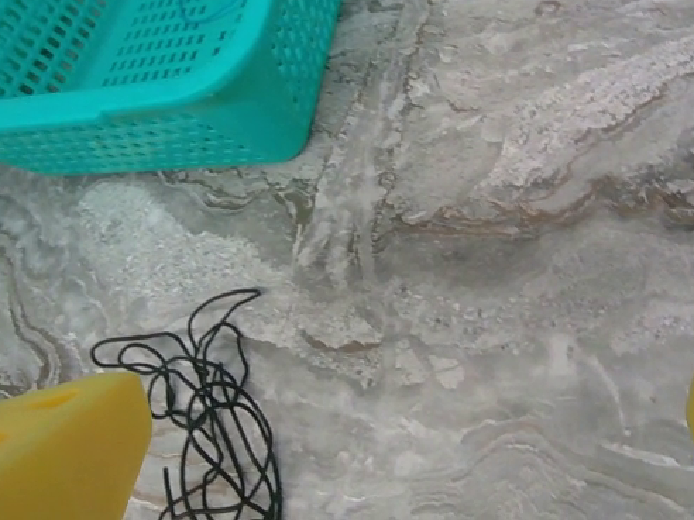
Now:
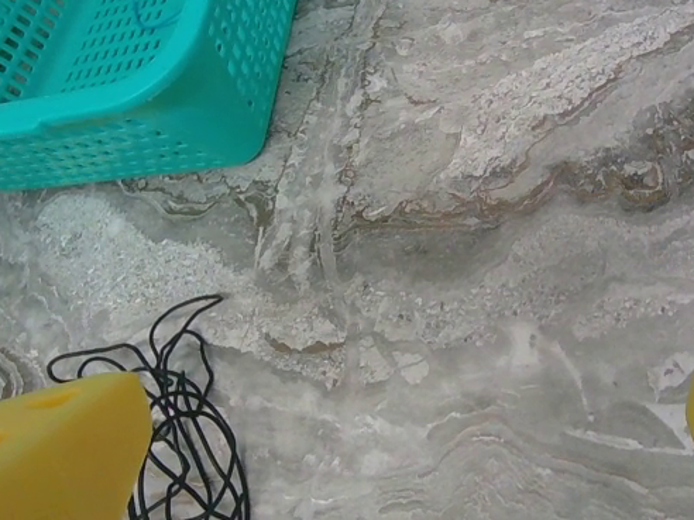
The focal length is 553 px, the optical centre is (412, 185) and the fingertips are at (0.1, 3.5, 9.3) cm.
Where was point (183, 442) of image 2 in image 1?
[218, 432]
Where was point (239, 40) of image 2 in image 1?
[289, 39]
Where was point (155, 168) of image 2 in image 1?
[198, 161]
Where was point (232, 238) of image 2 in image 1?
[270, 234]
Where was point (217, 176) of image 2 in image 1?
[257, 172]
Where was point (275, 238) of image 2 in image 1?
[314, 237]
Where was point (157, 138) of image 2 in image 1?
[206, 132]
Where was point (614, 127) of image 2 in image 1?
[658, 145]
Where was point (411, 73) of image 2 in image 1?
[454, 81]
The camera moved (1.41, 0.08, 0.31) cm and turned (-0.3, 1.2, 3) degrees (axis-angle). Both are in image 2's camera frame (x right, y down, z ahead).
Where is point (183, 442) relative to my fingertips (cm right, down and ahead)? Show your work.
Match in image 1: (218, 432)
Lens distortion: small
Without the rotation = (218, 432) rotated by (0.3, -1.2, -3) degrees = (219, 440)
Shift in x = 219 - 183 = 36 px
Pixels from centre = 219 - 412 = -193 px
Depth = (focal length * move right - pixels from centre * move ahead) / shift = (553 * 1.41 - (-193) * 0.31) / 36 = (779.73 - (-59.83)) / 36 = 839.56 / 36 = 23.3 cm
Right of the camera ≈ -9.7 cm
Down from the camera ≈ 11.0 cm
Offset = (right, down, depth) - fingertips = (-9.7, 11.0, 23.3) - (0.1, 3.5, 9.3) = (-9.8, 7.5, 14.0) cm
If I closed now, would that point be between the fingertips? no
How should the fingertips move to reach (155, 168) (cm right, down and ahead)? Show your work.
Match in image 1: (198, 161)
Lens distortion: small
Without the rotation = (198, 161) rotated by (0.3, -1.2, -3) degrees = (183, 170)
Shift in x = 183 - 155 = 28 px
Pixels from centre = 183 - 412 = -229 px
Depth = (focal length * move right - pixels from centre * move ahead) / shift = (553 * 1.41 - (-229) * 0.31) / 28 = (779.73 - (-70.99)) / 28 = 850.72 / 28 = 30.4 cm
Right of the camera = (x - centre x) * depth / focal length = (155 - 412) * 30.4 / 553 = -14.1 cm
Down from the camera = (y - centre y) * depth / focal length = (168 - 185) * 30.4 / 553 = -0.9 cm
Offset = (right, down, depth) - fingertips = (-14.1, -0.9, 30.4) - (0.1, 3.5, 9.3) = (-14.2, -4.4, 21.1) cm
If I closed now, would that point be between the fingertips? no
